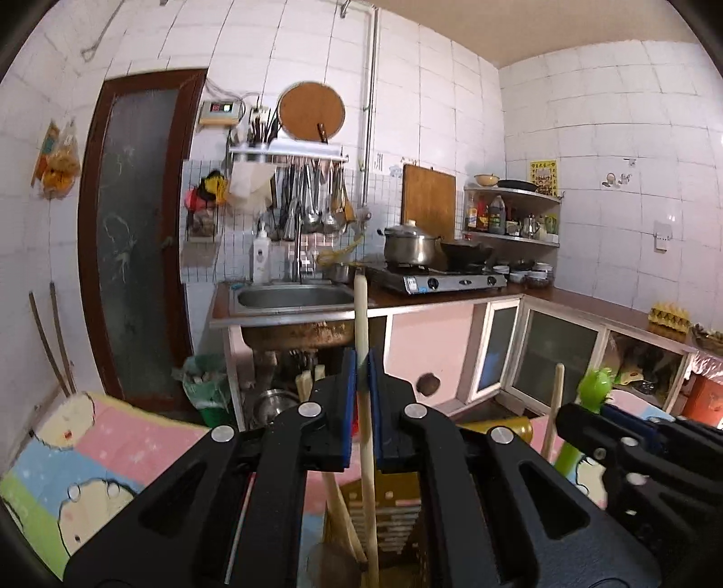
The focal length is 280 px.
| the spot at pixel (253, 152) z-depth | 43 in |
| the spot at pixel (562, 209) depth estimate | 62 in |
| line length the spot at pixel (362, 267) to the spot at pixel (253, 152) | 31 in |
| the spot at pixel (234, 460) compared to the spot at pixel (171, 227), nearer | the spot at pixel (234, 460) |
| the spot at pixel (330, 267) distance to camera | 56 in |
| Distance (the spot at pixel (171, 227), the spot at pixel (330, 267)) | 33 in |
